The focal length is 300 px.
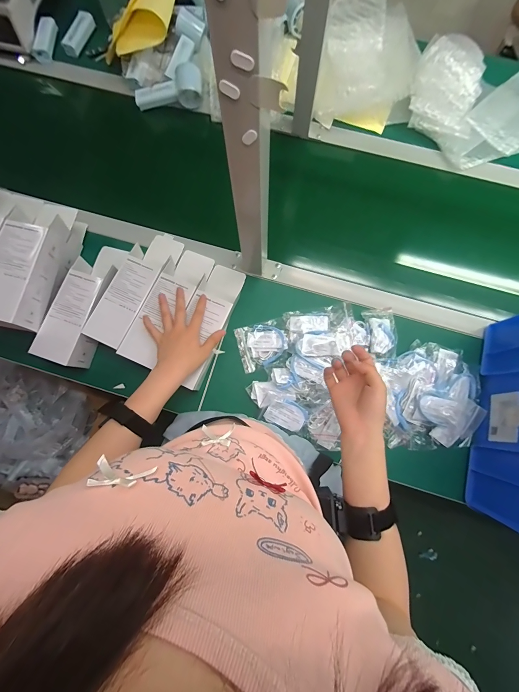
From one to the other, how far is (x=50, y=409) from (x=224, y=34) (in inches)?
46.41

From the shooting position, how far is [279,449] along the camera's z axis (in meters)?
0.370

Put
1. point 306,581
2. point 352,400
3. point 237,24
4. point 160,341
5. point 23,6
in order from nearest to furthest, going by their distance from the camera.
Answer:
point 306,581 < point 237,24 < point 352,400 < point 160,341 < point 23,6

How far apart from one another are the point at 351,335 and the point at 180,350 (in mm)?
302

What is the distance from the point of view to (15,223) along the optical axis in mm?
486

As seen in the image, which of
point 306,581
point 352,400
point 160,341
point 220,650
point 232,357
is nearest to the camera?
point 220,650

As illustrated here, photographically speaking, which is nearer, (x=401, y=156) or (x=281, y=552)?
(x=281, y=552)

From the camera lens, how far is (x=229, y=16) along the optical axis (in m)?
0.202

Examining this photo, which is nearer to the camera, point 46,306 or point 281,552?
point 281,552

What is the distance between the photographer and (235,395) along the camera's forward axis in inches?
21.62

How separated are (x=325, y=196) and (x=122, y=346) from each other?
72.2cm

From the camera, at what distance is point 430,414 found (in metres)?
0.502

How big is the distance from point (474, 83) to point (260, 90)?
0.621m

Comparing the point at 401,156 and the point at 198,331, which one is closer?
the point at 198,331

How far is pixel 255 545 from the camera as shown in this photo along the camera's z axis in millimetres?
202

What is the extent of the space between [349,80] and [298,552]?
79.7 centimetres

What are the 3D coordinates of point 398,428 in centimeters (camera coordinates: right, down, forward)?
(25.1, 14.9, 53.4)

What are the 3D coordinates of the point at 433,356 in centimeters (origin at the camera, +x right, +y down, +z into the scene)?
(31.8, 1.8, 54.2)

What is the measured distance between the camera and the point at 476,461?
0.510 m

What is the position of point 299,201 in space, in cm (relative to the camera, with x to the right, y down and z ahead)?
(12.0, -43.8, 90.1)

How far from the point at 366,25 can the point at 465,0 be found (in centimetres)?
74.4

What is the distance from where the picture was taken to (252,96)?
250mm

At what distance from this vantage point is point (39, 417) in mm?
1030
